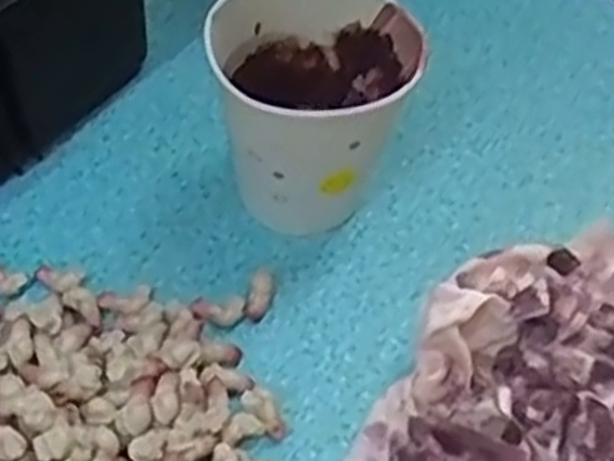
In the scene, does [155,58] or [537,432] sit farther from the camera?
[155,58]

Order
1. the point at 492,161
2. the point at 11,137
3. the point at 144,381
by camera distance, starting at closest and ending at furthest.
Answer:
1. the point at 144,381
2. the point at 11,137
3. the point at 492,161

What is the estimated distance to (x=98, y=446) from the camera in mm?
304

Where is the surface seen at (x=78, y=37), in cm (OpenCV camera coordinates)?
(-8.9, -7.5, 37.0)

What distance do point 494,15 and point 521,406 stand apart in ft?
0.682

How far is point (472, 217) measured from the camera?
393mm

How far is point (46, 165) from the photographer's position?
1.283 feet

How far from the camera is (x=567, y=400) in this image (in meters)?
0.329

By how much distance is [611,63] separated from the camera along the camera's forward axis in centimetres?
44.7

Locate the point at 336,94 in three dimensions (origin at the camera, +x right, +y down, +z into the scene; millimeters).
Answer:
(12, -54, 383)

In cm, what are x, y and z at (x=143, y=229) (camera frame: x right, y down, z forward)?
(-6.5, 0.0, 37.9)

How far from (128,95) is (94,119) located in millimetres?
19

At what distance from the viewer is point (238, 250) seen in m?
0.376

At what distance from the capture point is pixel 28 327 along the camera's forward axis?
1.088 feet

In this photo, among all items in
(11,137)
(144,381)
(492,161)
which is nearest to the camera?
(144,381)

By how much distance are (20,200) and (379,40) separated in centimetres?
15.6

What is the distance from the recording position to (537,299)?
324 mm

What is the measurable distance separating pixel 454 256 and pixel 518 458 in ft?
0.301

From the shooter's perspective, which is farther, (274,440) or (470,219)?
(470,219)

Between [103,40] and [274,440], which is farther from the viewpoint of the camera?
[103,40]

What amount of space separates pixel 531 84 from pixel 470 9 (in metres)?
0.052

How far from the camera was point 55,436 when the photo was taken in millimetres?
293

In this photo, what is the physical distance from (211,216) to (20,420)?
0.401 ft
